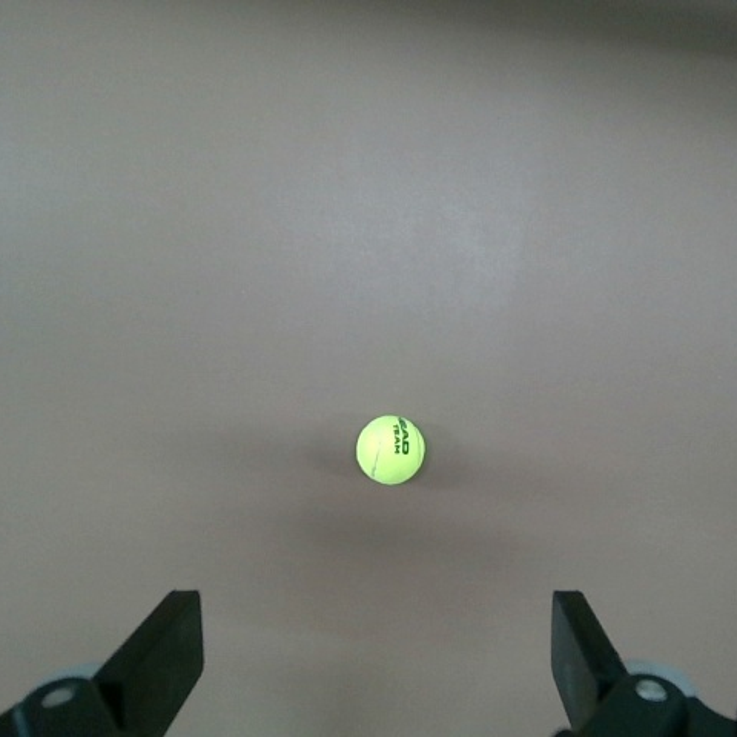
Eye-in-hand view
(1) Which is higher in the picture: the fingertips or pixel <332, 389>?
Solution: In the picture, pixel <332, 389> appears higher than the fingertips.
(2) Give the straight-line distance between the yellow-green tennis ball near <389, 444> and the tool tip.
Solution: Around 39.0 centimeters, I'd say.
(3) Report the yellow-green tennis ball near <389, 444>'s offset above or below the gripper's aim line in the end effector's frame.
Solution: It's 3.6 centimeters down in the gripper's frame.
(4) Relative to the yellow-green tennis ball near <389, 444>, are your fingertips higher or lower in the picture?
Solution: The fingertips are lower in the picture.
